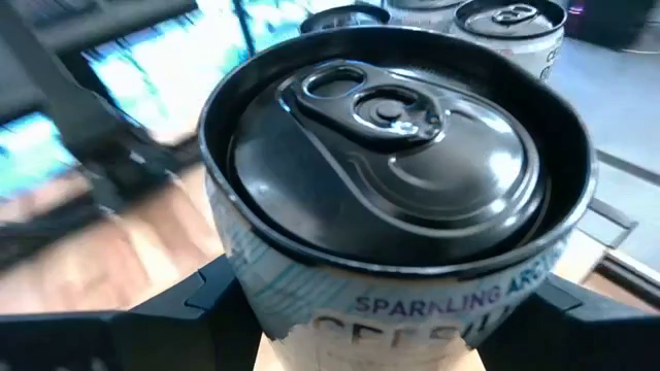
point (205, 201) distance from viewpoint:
0.53 meters
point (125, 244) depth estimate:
0.49 meters
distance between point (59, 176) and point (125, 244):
0.27 meters
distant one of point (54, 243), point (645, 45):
point (645, 45)
